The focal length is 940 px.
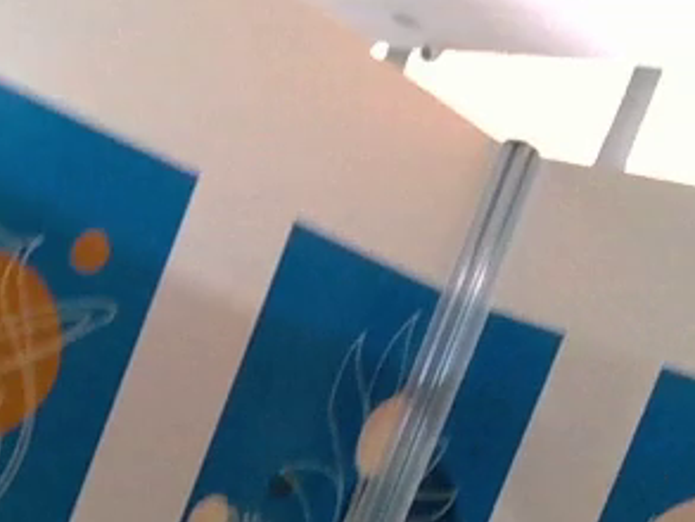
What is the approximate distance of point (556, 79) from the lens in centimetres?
344.7

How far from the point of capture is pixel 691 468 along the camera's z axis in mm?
892

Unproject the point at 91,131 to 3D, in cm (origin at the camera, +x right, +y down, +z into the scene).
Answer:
(-20.4, -10.3, 73.2)

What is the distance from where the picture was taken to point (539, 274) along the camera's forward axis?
1047 millimetres

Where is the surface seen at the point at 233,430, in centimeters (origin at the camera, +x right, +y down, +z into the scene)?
(-11.2, 16.7, 90.6)

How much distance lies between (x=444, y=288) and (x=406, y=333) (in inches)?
2.84

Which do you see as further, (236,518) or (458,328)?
(458,328)

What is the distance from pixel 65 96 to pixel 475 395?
0.57 m

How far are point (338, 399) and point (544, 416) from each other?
0.710 feet

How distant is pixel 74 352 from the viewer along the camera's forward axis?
2.502 feet

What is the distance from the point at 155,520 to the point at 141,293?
0.751ft

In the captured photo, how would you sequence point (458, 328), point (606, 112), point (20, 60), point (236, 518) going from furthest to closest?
point (606, 112) > point (458, 328) > point (236, 518) > point (20, 60)

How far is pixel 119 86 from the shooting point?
29.26 inches

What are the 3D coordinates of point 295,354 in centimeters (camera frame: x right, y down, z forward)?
(-5.4, 9.5, 94.3)

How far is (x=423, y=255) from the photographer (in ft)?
3.42

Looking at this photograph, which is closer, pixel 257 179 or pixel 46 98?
pixel 46 98

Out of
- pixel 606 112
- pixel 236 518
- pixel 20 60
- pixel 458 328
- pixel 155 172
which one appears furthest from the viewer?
pixel 606 112

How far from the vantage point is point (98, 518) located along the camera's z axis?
0.81 metres

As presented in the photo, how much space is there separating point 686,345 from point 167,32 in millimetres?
569

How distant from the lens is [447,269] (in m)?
1.08

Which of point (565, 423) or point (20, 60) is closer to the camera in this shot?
point (20, 60)

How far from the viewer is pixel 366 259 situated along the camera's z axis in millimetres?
985

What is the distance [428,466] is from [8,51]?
0.65 meters
